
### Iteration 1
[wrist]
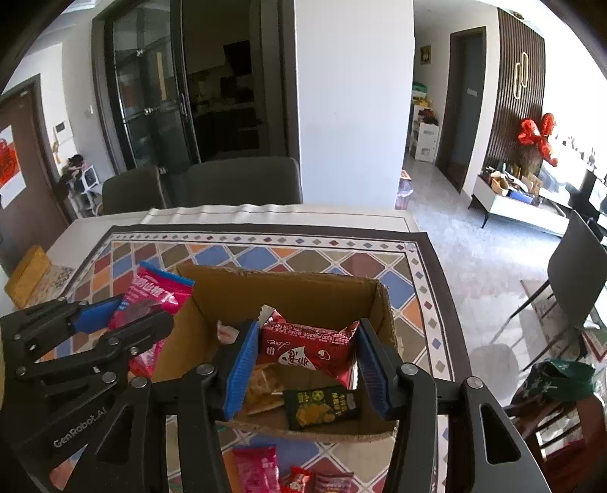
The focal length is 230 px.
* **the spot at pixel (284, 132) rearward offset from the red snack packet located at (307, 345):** 1.16 m.
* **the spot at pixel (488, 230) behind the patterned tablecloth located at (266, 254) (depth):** 1.28 m.
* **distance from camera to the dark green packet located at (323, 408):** 0.25 m.

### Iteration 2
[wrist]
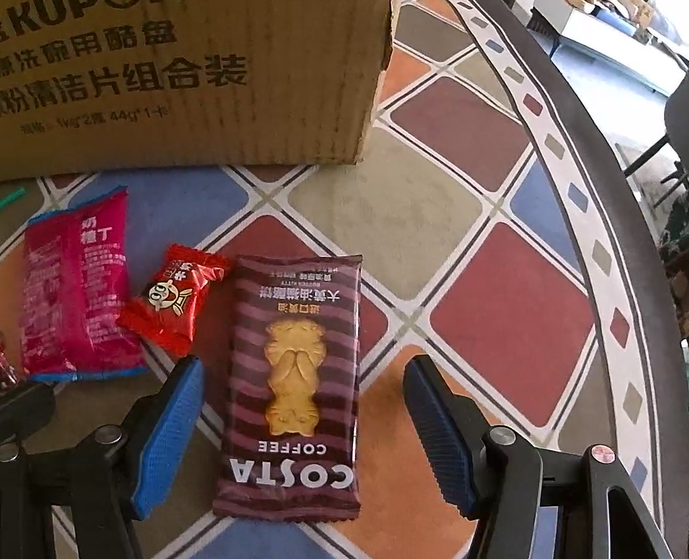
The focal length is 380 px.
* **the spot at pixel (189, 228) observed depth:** 0.14 m.
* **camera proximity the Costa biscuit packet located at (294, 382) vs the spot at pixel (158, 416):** The spot at pixel (158, 416).
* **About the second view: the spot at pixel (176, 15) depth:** 0.08 m.

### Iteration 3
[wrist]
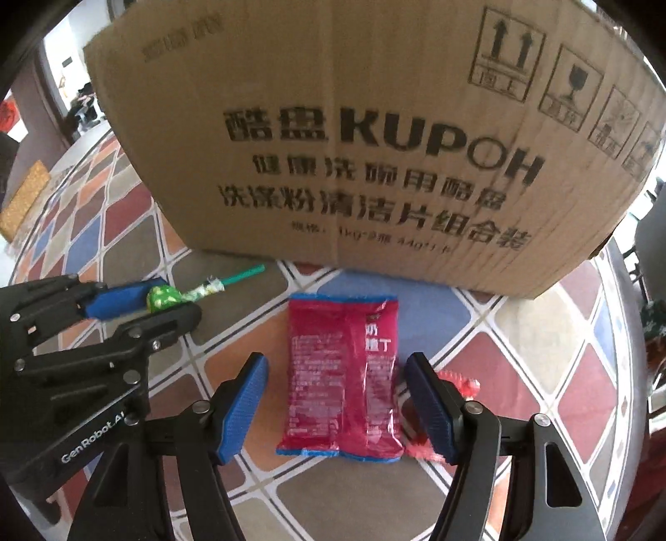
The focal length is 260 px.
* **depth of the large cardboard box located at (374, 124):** 0.06 m.

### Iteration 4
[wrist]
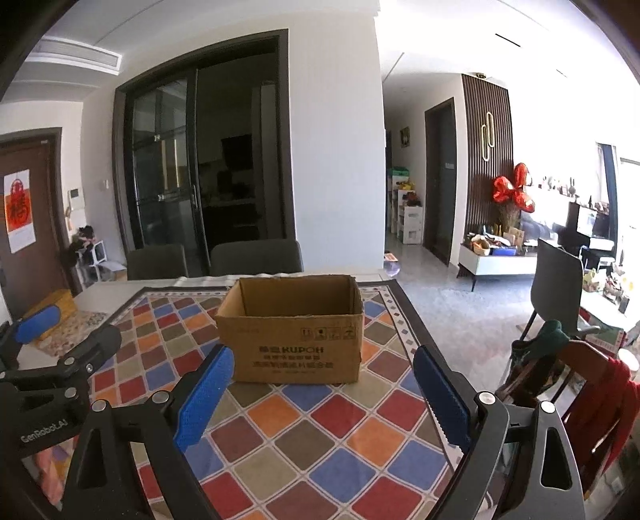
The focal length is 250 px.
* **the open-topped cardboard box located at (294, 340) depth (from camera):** 0.37 m.
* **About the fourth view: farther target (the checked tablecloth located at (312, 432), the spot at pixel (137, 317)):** The spot at pixel (137, 317).
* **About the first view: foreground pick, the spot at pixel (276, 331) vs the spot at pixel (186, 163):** The spot at pixel (276, 331).
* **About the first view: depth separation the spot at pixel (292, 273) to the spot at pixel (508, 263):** 1.21 m.
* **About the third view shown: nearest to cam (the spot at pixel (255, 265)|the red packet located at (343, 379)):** The red packet located at (343, 379).
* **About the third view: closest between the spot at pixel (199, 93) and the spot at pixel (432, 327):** The spot at pixel (199, 93).
